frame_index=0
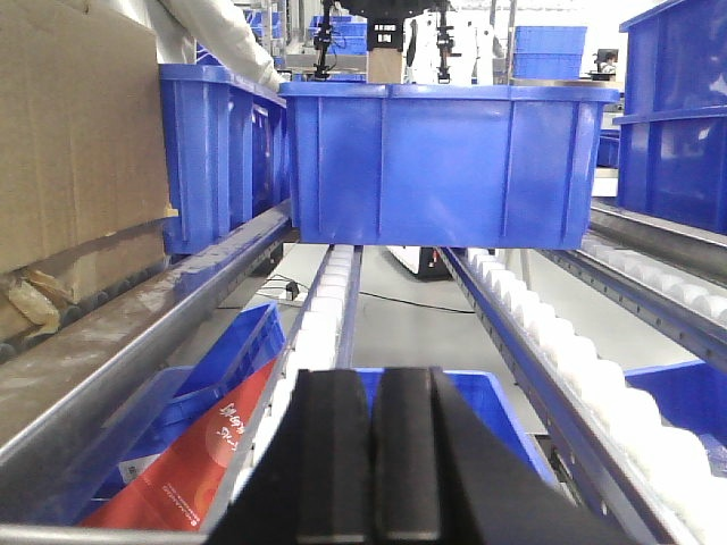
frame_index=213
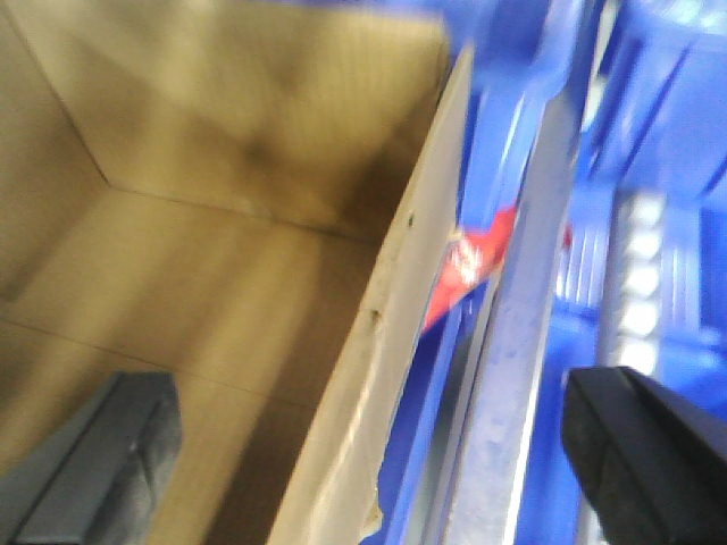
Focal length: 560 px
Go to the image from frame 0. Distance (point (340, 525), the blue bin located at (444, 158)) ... 55.7 cm
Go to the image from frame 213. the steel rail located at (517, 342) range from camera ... 37.4 cm
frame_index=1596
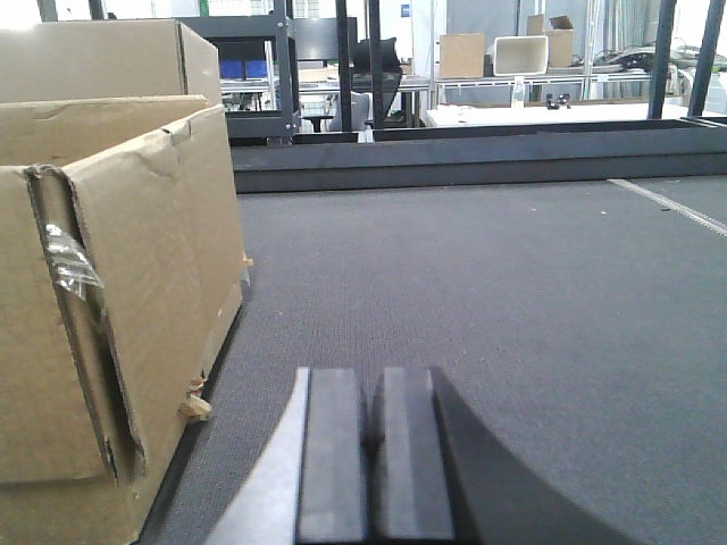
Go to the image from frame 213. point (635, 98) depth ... 42.8 cm
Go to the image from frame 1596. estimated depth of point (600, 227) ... 75.1 cm
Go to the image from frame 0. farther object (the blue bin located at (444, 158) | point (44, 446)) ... the blue bin located at (444, 158)
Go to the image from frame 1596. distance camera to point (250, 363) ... 44.9 cm
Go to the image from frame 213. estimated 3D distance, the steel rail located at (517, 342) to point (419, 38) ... 20.3 cm
